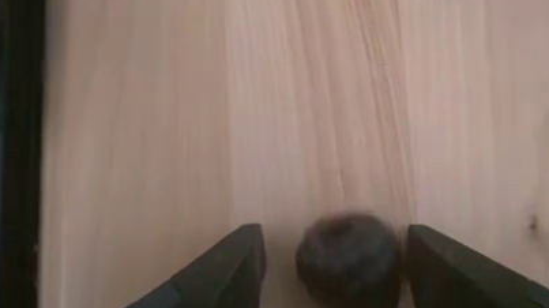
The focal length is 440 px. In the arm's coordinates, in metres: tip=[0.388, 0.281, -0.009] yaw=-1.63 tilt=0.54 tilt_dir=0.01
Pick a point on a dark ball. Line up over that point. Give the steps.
Dark ball: at (348, 255)
Going straight down, the gripper lands at: (342, 245)
Offset right in the picture ≈ 0.000 m
Offset up in the picture ≈ -0.003 m
Picture right, in the arm's axes = (cos(yaw), sin(yaw)) = (cos(-1.63), sin(-1.63)) = (-0.059, -0.998)
Picture up, in the arm's axes = (-sin(yaw), cos(yaw)) = (0.998, -0.059)
Move = offset right × picture right + offset up × picture up = 0.000 × (-0.059, -0.998) + (-0.003) × (0.998, -0.059) = (-0.003, 0.000) m
New position = tip + move = (0.388, 0.281) + (-0.003, 0.000) = (0.385, 0.281) m
Length of the move = √((-0.003)² + 0.000²) = 0.003 m
Already lined up (within 0.02 m)? 0.003 < 0.02, so yes
